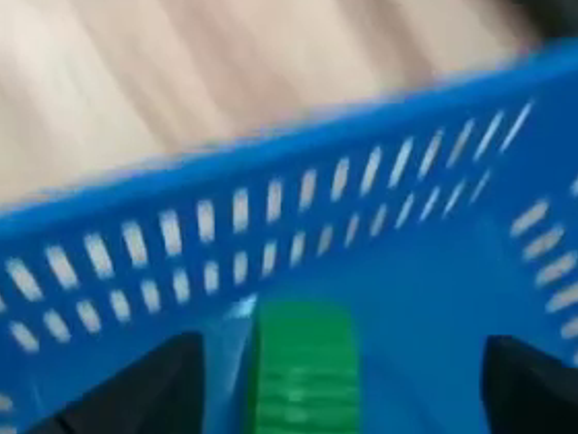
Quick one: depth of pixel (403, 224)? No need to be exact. The distance from the camera to pixel (403, 224) is 17 centimetres.
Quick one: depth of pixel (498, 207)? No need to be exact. The distance from the camera to pixel (498, 207) is 18 centimetres.
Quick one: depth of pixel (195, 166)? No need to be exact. The distance from the camera to pixel (195, 166) is 11 centimetres.
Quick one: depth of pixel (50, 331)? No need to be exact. The distance from the camera to pixel (50, 331) is 14 centimetres.
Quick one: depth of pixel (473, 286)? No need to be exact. The distance from the camera to pixel (473, 286) is 17 centimetres.
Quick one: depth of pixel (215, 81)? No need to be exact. The distance from the camera to pixel (215, 81) is 19 centimetres.
